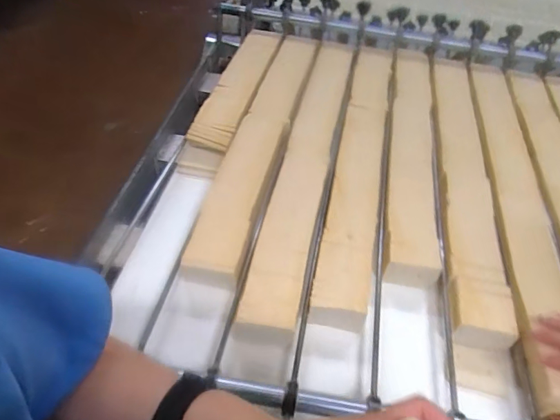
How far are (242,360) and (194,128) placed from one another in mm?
425

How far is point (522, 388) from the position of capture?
0.542 meters

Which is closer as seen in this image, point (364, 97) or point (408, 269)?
point (408, 269)

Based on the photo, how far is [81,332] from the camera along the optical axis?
0.338 metres

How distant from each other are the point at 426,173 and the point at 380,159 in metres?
0.084

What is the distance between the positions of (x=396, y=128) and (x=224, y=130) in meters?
0.327

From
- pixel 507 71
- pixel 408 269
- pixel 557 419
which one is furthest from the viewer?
pixel 507 71

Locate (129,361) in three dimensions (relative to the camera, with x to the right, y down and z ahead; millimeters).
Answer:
(-122, 123, 361)

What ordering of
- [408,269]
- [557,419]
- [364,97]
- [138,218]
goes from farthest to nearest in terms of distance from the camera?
[364,97]
[138,218]
[408,269]
[557,419]

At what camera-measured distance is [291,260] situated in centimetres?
59.6

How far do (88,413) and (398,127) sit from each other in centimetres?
68.5

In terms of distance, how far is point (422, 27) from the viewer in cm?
107.7

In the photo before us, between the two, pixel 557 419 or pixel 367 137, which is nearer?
pixel 557 419

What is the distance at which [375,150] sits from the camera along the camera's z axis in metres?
0.782

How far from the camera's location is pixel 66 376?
1.104 ft

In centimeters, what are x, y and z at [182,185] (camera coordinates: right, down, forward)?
(-16.8, -4.2, 76.3)

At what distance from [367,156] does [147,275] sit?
41.4 cm

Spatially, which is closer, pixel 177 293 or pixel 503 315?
pixel 503 315

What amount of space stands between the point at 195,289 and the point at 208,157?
0.265 metres

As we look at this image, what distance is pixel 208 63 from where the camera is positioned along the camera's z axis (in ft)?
3.210

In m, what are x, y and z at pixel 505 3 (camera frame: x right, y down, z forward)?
(0.704, -0.648, 1.307)

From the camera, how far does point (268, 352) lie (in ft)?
1.859

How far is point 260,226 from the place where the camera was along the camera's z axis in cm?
63.6
